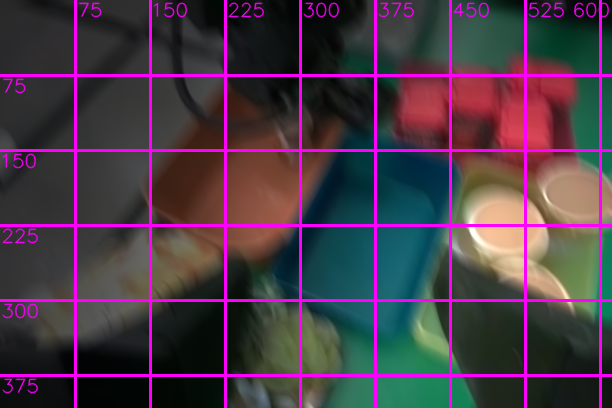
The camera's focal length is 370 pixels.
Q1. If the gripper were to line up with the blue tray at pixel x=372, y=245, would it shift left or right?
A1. right

